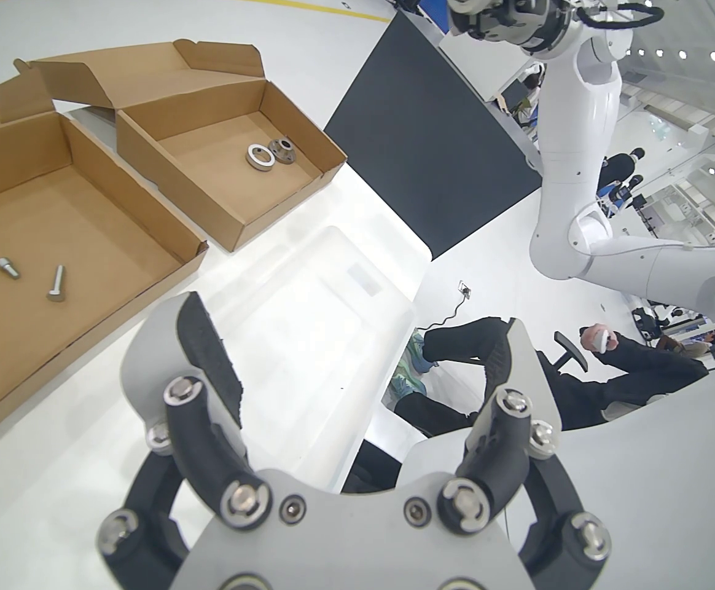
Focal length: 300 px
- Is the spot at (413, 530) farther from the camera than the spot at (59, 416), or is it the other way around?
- the spot at (59, 416)
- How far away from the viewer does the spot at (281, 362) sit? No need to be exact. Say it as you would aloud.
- forty centimetres
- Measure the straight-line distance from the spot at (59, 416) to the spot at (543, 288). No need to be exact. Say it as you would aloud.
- four hundred thirteen centimetres
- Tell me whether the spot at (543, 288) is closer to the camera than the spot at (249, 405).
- no
